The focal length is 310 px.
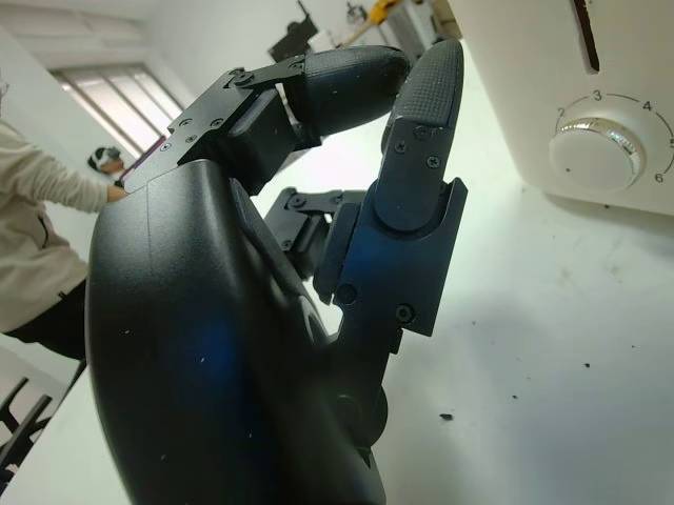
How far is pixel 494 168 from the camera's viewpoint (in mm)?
219

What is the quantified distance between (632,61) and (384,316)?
0.10 metres

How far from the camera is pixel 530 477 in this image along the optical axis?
10.2 centimetres

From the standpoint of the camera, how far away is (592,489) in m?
0.09

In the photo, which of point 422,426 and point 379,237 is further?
point 422,426

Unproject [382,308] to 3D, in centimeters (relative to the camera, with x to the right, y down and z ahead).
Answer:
(1.3, 1.6, 7.5)

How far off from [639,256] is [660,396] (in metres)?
0.06

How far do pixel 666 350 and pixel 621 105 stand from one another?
8.2 cm

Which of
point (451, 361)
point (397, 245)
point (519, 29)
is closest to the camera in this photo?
point (397, 245)

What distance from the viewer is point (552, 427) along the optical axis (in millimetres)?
107

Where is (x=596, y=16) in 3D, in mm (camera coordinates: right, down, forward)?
(76, -65, 86)

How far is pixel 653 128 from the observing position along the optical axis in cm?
9.2

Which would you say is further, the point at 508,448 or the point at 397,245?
the point at 508,448

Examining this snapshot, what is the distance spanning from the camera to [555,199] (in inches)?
6.61

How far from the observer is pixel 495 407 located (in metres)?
0.12

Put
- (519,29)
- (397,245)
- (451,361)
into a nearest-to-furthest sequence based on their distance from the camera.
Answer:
(397,245), (519,29), (451,361)

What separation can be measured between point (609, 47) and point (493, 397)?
0.12 meters

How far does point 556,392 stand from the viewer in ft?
0.37

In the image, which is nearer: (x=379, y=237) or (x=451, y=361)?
(x=379, y=237)

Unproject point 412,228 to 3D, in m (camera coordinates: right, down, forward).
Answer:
(0.020, -0.004, 0.075)

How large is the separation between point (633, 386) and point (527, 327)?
3.9cm

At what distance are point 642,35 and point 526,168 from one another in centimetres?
8.0

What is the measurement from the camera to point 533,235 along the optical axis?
0.16 meters
